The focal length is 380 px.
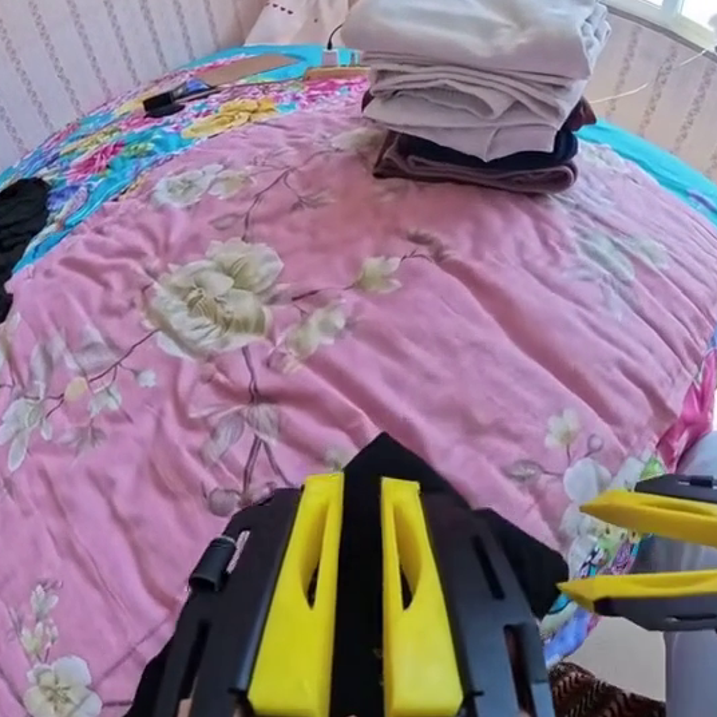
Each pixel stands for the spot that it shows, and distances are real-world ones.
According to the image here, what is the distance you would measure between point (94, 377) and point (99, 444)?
9.6 cm

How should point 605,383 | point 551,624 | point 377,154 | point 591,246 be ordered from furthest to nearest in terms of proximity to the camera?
point 377,154 > point 591,246 > point 605,383 > point 551,624

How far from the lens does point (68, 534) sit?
275mm

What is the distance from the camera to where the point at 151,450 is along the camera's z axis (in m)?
0.328

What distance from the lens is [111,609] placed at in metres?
0.231

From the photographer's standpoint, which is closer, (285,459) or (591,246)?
(285,459)

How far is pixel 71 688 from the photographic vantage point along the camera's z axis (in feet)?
0.597

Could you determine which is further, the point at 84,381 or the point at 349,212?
the point at 349,212

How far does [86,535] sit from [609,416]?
1.699 ft

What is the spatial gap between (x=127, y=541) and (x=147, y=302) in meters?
0.296

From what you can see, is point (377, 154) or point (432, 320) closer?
point (432, 320)

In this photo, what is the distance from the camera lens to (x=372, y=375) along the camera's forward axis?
345 millimetres

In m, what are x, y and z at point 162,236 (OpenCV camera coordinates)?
(-0.279, -0.194, 0.513)

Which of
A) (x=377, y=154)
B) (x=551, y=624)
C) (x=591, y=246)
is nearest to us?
(x=551, y=624)

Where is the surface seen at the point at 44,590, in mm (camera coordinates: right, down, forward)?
(-310, 193, 237)

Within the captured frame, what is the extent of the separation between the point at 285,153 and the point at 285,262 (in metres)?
0.300

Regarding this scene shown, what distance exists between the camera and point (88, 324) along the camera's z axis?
1.441 feet

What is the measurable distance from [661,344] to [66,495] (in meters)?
0.681

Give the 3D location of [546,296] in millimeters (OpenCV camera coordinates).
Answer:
(206, -79, 399)

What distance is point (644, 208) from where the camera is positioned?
21.63 inches

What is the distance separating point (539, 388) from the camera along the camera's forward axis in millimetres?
332

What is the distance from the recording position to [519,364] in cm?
34.7

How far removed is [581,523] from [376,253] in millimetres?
356
